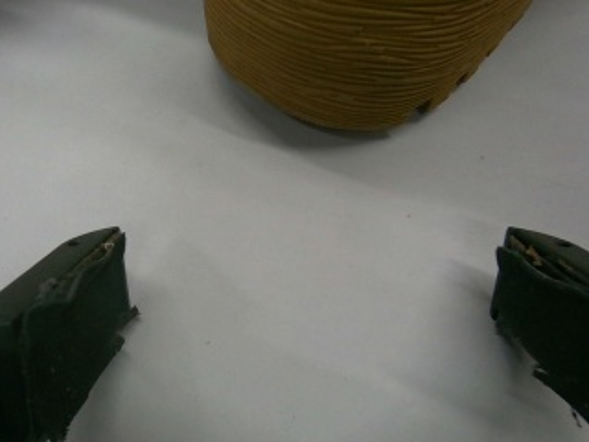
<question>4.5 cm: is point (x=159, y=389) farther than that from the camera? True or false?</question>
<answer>True</answer>
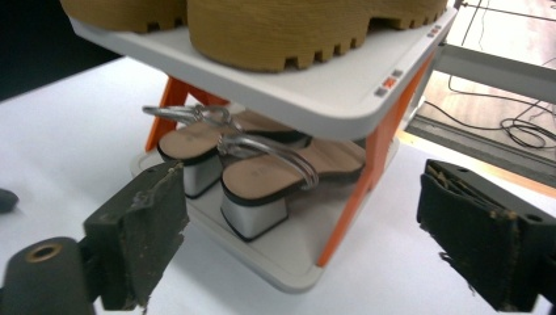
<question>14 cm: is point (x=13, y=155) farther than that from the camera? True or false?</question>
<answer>True</answer>
